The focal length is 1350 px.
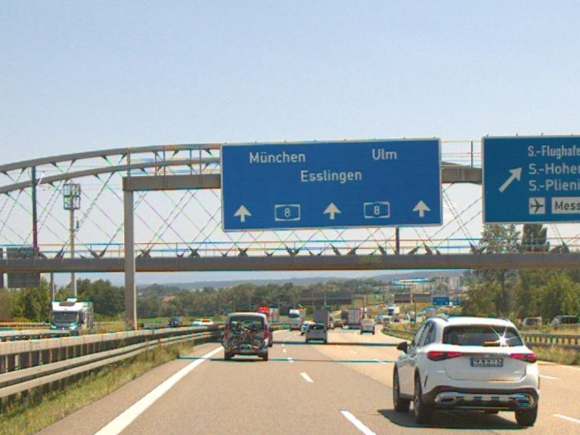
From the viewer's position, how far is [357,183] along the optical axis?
57.1 m

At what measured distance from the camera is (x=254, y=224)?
5690cm

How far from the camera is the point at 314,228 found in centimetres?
5695

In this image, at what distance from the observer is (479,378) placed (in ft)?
63.1

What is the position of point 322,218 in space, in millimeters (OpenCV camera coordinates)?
(1364, 57, 57006)

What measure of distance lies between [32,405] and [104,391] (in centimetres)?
662

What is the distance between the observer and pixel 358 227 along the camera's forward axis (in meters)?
57.0

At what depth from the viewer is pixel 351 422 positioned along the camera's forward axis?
70.6 ft

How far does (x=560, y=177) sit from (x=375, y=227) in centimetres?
803

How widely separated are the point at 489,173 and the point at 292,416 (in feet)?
116

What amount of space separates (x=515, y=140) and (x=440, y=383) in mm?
38963

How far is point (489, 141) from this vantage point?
57331 millimetres

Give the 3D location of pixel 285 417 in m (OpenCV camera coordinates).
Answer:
(-0.08, 3.18, 22.40)

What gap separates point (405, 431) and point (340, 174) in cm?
3738

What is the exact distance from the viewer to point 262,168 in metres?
57.1

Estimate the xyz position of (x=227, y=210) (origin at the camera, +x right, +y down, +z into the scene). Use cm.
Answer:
(-262, -27, 5693)

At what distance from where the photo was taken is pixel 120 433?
61.6ft
